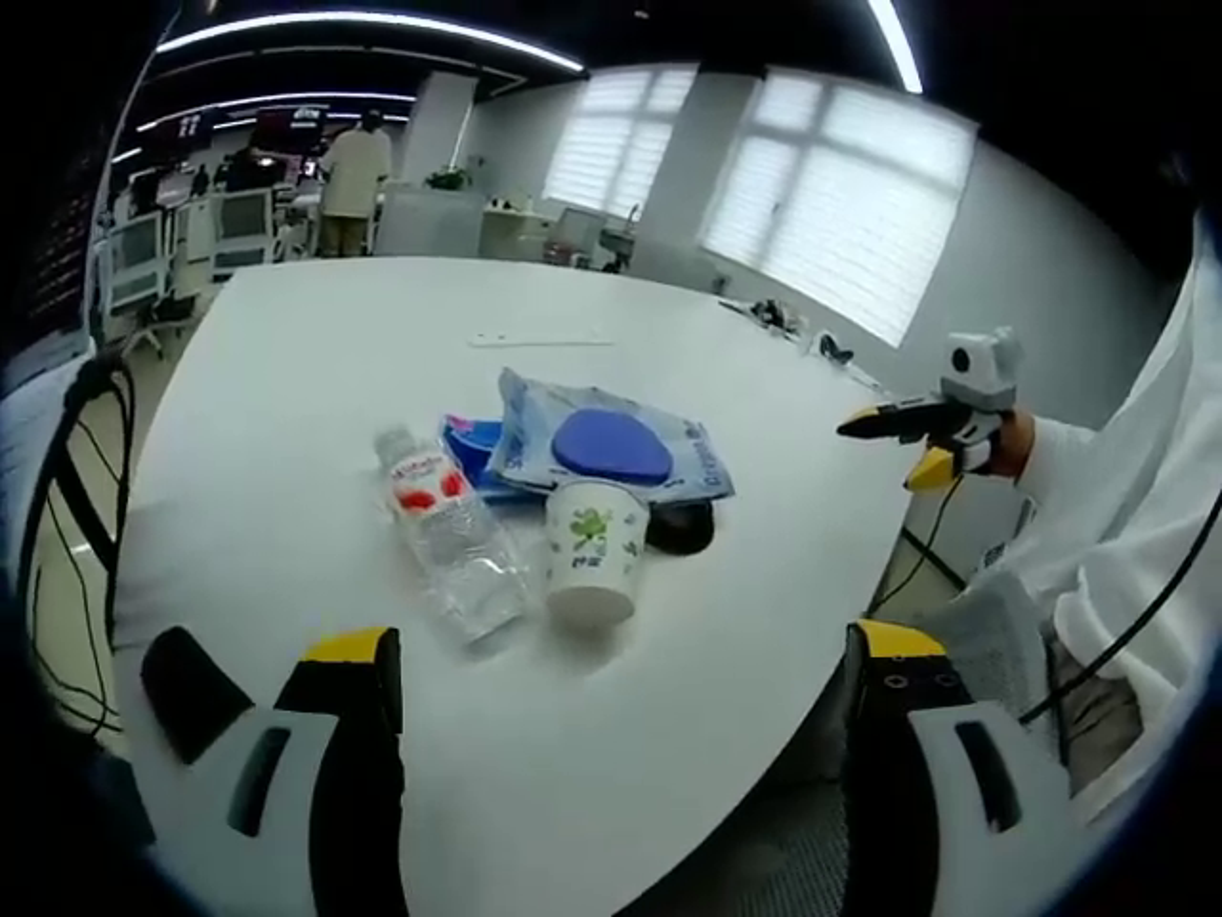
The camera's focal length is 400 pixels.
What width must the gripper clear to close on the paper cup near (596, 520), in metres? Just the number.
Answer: 0.059
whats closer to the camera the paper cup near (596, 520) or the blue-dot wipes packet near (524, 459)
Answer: paper cup
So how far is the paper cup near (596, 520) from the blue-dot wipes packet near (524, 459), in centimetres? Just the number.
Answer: 9.2
